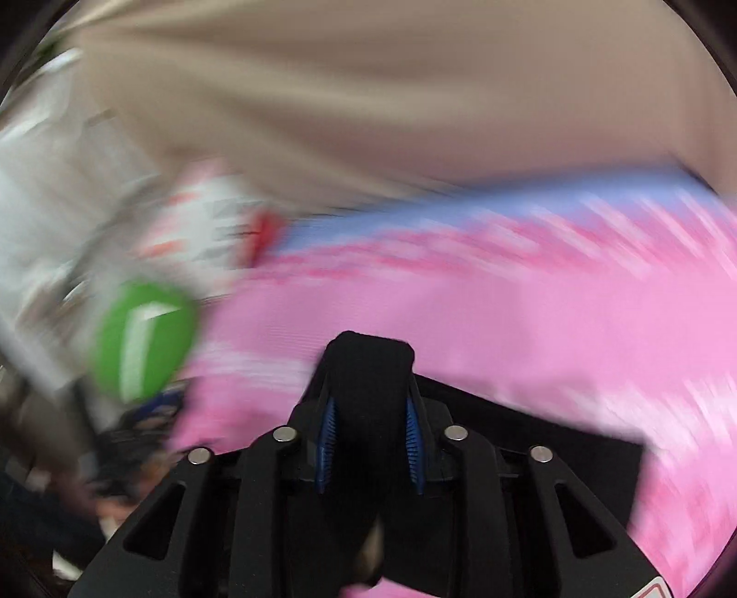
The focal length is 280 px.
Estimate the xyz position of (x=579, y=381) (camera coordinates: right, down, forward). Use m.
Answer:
(0.204, 0.071, 0.219)

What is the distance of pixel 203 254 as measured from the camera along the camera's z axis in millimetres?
698

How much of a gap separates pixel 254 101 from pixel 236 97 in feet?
0.161

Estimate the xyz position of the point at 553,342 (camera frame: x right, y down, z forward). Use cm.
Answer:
(19.4, 3.6, 25.9)

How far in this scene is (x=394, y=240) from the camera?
52.0 centimetres

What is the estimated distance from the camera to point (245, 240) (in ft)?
2.421

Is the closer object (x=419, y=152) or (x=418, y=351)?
(x=418, y=351)

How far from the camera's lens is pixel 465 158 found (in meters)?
0.405

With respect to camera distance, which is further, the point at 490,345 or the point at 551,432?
the point at 490,345

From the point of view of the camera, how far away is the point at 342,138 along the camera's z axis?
431 millimetres

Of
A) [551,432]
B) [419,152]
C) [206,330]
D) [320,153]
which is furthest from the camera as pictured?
[206,330]

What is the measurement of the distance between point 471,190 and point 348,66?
0.318 m

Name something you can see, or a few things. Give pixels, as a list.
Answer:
- black pants (369, 377)

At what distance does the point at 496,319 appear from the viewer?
316 mm

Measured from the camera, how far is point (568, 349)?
24.4cm

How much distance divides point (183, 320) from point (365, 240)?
0.575 metres

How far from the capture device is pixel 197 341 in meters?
0.728

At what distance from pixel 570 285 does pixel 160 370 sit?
90.9 cm
